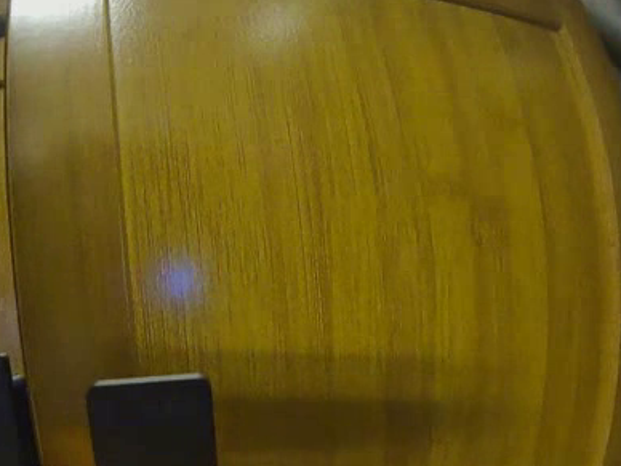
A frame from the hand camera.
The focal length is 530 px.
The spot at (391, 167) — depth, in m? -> around 0.198 m
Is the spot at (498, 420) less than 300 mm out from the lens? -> yep
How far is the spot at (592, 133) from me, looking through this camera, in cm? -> around 21.9 cm
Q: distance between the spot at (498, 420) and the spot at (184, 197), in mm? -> around 172 mm
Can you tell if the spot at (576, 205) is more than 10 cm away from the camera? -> yep
